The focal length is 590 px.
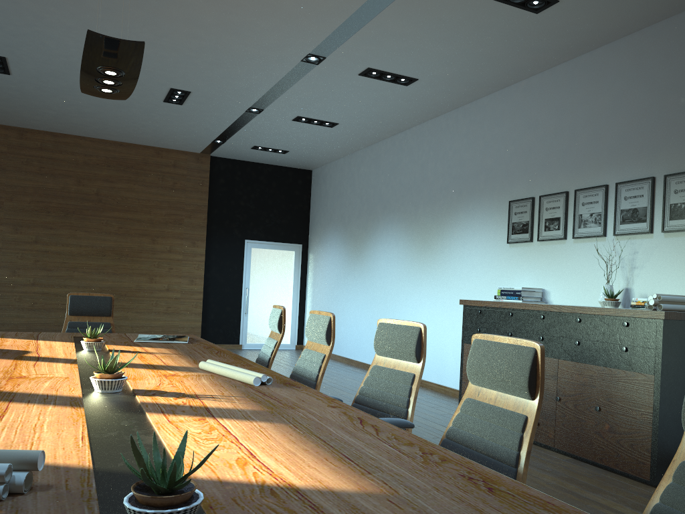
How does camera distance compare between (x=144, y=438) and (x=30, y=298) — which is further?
(x=30, y=298)

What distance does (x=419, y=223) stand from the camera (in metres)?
8.42

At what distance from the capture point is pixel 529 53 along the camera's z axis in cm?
591

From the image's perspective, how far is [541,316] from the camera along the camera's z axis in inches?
203

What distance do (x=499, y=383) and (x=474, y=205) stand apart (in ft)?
17.7

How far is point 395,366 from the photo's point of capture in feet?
10.3

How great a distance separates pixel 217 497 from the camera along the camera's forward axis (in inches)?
51.0

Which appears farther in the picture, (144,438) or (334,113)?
(334,113)

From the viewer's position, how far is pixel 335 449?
5.70 ft

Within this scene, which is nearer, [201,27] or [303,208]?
[201,27]

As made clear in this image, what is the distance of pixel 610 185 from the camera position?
18.0ft

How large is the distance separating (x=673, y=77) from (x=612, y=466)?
3.22 meters

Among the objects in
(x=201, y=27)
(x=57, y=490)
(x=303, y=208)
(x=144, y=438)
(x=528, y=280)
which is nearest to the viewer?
(x=57, y=490)

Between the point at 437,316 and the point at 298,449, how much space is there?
20.8 feet

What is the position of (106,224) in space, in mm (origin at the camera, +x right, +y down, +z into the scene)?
(-4179, -1060, 10502)

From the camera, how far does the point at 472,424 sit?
2262 millimetres

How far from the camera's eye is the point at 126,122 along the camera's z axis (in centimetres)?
928

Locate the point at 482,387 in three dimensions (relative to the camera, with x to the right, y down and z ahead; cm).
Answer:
(55, 41, 232)

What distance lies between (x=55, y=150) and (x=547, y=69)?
26.4 feet

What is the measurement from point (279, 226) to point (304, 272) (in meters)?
1.07

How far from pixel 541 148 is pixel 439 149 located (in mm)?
1954

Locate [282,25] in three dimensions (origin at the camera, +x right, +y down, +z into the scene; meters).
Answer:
(-0.56, -2.43, 5.54)

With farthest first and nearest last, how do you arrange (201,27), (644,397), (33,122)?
(33,122) → (201,27) → (644,397)
